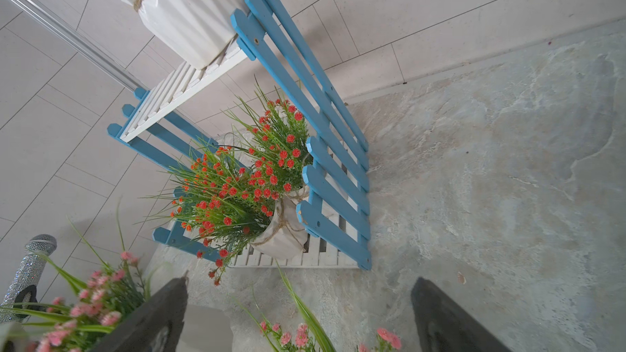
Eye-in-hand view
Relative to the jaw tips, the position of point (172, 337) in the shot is lower.
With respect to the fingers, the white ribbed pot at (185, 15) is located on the left.
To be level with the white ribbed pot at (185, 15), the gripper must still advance 170 millimetres.
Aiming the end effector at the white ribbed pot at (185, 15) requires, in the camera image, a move up.
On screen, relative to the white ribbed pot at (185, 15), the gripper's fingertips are lower.
